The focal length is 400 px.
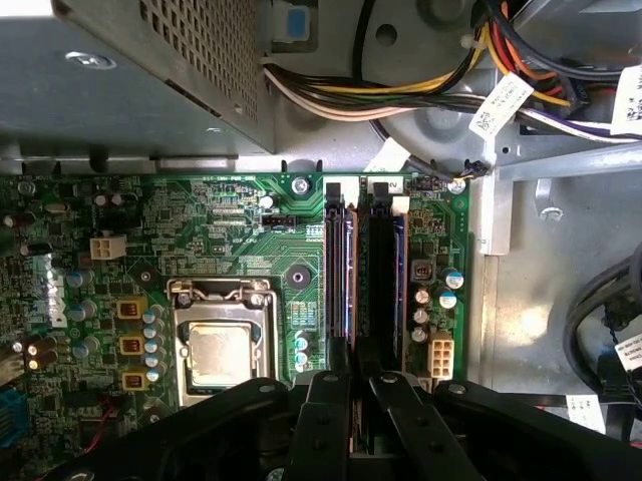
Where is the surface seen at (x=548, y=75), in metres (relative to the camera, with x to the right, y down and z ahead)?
(0.094, -0.070, 0.163)

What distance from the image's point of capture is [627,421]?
0.171 m

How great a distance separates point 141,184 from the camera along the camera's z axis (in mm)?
188

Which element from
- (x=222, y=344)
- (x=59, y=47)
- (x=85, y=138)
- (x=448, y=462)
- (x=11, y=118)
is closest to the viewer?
(x=59, y=47)

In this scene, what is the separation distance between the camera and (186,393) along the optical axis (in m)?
0.196

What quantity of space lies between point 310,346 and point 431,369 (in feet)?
0.191

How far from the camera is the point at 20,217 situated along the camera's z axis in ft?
0.617

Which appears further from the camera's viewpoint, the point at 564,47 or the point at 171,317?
the point at 171,317

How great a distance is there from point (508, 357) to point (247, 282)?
0.468 ft

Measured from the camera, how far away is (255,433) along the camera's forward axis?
102 mm

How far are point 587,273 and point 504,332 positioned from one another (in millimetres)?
52

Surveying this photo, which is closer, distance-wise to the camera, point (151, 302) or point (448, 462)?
point (448, 462)

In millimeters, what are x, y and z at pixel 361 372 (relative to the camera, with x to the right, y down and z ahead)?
(13, 43, 133)

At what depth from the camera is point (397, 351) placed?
0.168 meters

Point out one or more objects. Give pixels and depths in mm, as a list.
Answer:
- green motherboard (241,225): 189 mm
- silver processor socket (219,352): 192 mm

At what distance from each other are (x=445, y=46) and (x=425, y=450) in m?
0.176

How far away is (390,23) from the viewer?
0.184m

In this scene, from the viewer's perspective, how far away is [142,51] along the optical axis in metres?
0.061
